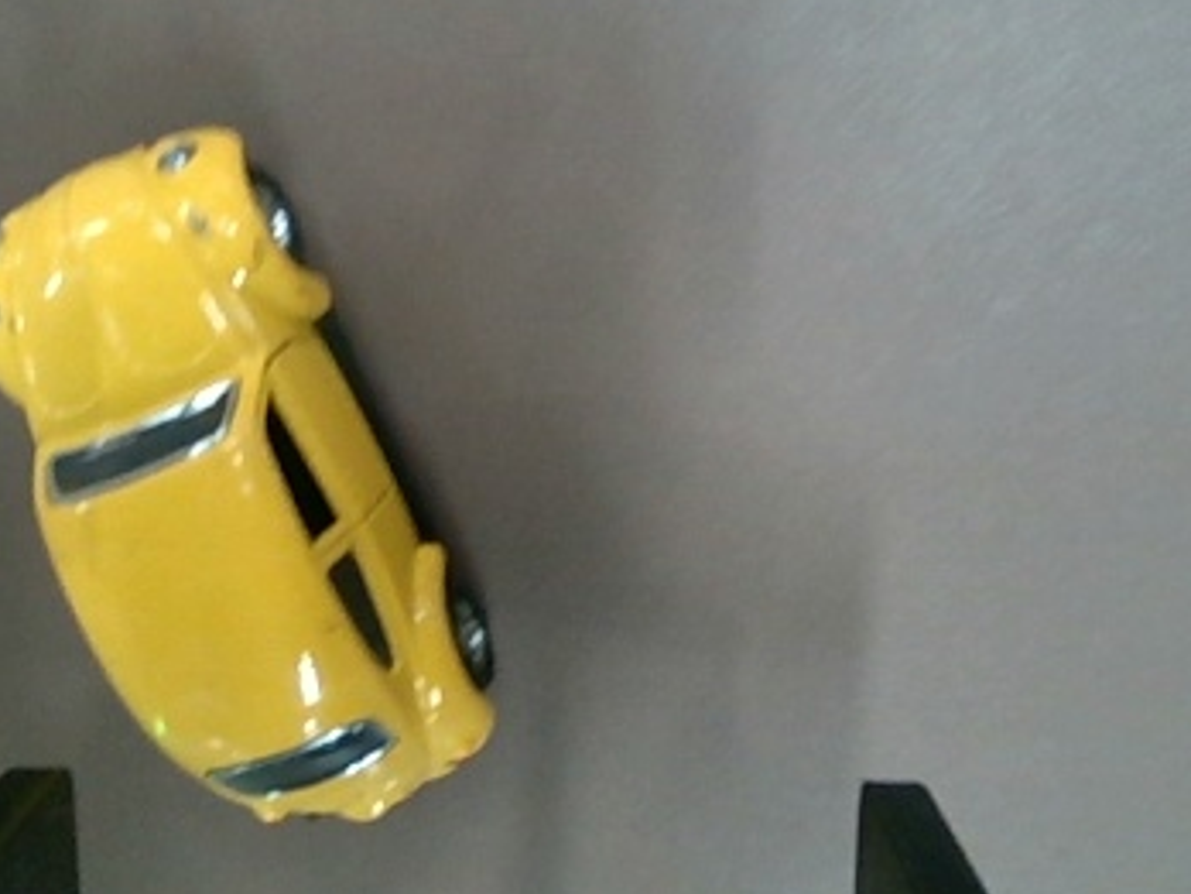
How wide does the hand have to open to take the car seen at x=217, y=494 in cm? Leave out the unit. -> 4.7
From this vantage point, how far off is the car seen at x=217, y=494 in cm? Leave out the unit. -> 17.2
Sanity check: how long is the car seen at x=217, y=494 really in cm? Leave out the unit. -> 10.4
